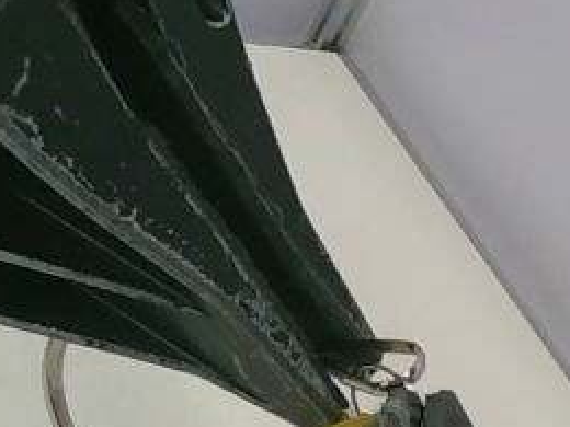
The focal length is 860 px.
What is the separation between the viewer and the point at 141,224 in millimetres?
131

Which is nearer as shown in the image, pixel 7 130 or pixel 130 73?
pixel 7 130

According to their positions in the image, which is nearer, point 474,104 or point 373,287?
point 373,287

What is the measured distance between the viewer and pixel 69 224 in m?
0.15

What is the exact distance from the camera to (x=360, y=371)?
16.1 centimetres

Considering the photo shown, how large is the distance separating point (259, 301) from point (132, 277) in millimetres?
22

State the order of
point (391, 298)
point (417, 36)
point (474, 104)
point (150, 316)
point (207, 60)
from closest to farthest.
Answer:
point (207, 60) < point (150, 316) < point (391, 298) < point (474, 104) < point (417, 36)

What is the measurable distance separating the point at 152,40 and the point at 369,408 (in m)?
0.08

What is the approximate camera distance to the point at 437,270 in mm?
721

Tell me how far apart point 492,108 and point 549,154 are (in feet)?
0.26

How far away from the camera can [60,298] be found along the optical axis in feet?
0.56

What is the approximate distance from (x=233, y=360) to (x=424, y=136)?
2.380ft

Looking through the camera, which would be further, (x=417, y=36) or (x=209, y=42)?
(x=417, y=36)

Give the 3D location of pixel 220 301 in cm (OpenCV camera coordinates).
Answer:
(-1.0, 1.5, 14.4)

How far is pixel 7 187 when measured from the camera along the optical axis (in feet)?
0.50

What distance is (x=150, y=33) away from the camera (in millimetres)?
135

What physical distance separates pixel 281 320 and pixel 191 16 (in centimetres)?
5.2

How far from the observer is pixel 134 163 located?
130mm

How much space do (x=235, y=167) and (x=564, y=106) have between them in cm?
63.4

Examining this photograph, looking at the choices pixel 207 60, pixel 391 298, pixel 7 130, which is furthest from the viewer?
pixel 391 298

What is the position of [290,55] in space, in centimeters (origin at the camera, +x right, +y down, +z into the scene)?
(0.8, -15.3, 87.0)

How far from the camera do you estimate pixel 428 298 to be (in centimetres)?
68.9

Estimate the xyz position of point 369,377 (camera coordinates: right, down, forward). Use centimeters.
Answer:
(1.6, 3.1, 16.0)
